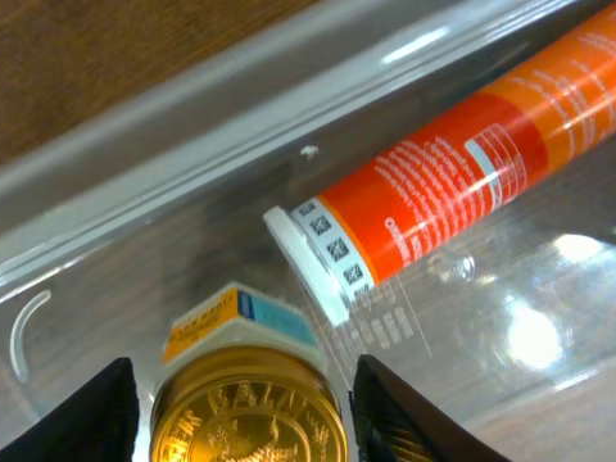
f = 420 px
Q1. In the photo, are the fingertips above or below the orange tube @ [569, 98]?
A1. below

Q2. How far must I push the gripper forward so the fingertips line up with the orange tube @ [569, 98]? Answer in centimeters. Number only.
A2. 3

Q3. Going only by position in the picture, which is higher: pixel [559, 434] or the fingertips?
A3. the fingertips

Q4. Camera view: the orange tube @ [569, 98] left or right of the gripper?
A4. right

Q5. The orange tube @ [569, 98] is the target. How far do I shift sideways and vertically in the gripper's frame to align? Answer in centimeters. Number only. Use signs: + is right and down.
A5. 7, -6

